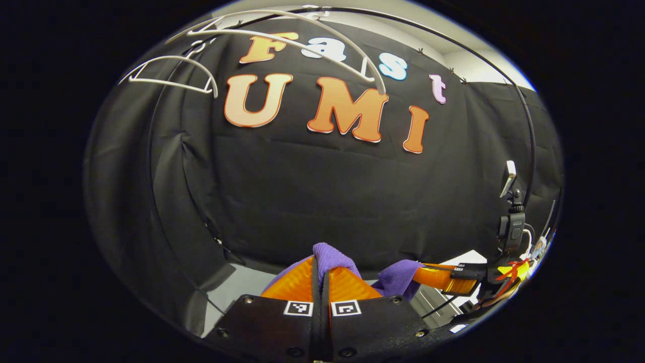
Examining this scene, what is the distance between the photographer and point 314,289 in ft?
0.29

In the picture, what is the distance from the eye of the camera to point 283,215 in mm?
770

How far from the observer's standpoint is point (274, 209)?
752 millimetres

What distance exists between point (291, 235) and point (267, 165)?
441 mm

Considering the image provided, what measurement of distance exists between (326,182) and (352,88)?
1.615 ft

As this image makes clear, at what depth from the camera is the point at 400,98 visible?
0.63 meters

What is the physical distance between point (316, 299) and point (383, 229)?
84.2 cm

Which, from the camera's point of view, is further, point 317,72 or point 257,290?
point 257,290

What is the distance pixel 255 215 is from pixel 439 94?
1260 mm

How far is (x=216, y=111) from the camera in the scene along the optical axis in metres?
0.55

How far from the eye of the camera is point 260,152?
0.64 metres

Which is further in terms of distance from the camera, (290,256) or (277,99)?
(290,256)

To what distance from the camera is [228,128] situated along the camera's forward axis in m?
0.59

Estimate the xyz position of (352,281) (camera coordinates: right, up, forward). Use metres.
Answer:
(0.023, -0.082, 0.097)

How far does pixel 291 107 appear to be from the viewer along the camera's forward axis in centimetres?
58.2

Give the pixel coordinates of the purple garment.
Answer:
(330,258)

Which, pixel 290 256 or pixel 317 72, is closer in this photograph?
pixel 317 72

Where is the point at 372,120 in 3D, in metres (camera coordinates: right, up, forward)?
(0.217, 0.314, 0.632)
